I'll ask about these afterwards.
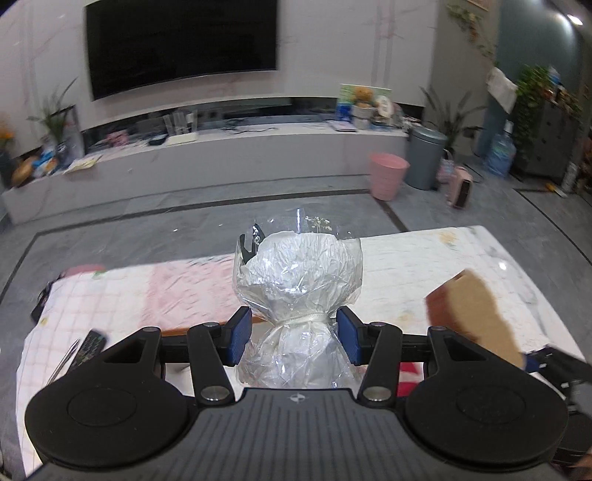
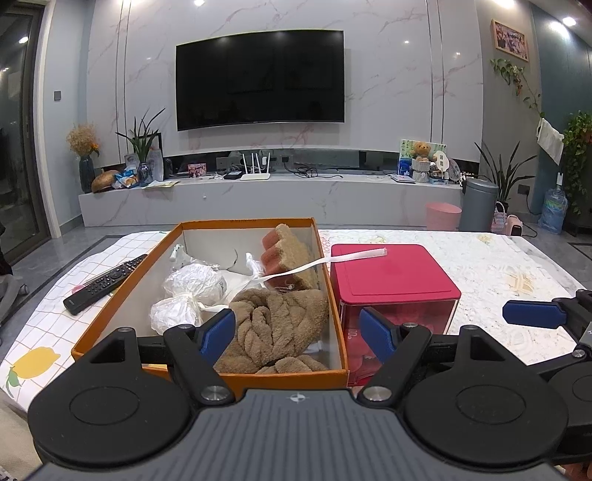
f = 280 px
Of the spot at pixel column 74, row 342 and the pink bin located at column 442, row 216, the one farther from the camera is the pink bin located at column 442, row 216.
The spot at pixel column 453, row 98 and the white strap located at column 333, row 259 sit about 203.2 centimeters from each other.
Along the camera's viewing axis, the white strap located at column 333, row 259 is 28.2 centimeters out.
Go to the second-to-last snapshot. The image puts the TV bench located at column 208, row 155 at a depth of 145.3 centimeters.
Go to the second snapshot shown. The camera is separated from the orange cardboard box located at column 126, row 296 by 24.6 centimeters.
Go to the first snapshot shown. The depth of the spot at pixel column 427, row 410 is 5.2 centimeters.
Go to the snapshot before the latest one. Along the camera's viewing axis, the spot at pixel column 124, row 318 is 42.8 centimeters out.
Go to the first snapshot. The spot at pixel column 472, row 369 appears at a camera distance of 6.2 centimeters.
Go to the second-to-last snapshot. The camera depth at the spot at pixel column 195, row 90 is 139.2 centimeters.
